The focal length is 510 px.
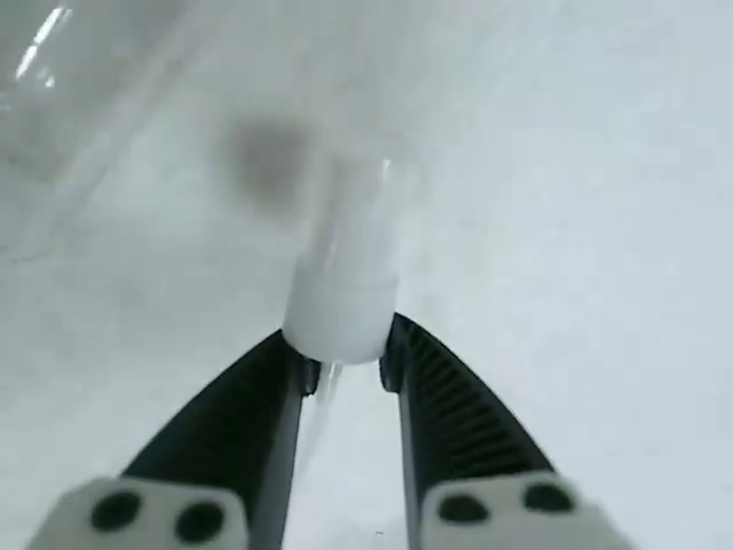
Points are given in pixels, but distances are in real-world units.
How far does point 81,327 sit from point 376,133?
0.103m

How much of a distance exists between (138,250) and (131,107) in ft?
0.126

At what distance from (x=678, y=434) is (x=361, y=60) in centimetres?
16.5

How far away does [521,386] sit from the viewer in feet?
0.564

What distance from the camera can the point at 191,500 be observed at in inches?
2.89

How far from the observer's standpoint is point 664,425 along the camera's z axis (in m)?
0.181

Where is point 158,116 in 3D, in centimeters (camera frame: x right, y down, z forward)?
(-5.4, -4.0, 13.0)

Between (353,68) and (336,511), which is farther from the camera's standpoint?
(336,511)

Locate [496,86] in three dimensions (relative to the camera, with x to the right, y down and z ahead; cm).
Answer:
(3.1, -4.8, 13.3)

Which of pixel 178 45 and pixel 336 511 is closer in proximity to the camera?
pixel 178 45

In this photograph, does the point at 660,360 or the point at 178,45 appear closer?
the point at 178,45

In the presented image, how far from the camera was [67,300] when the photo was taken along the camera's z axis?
0.149m

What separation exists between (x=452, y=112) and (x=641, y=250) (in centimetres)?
7.1

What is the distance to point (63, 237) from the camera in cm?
14.1

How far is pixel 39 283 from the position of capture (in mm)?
146

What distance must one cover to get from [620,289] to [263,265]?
10.8 cm

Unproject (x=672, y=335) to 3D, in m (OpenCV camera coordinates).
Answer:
(0.095, 0.019, 0.167)

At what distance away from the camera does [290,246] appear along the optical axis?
14.6cm

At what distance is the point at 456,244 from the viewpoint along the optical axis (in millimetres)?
150

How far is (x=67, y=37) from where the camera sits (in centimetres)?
12.2

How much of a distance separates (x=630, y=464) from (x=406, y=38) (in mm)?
164
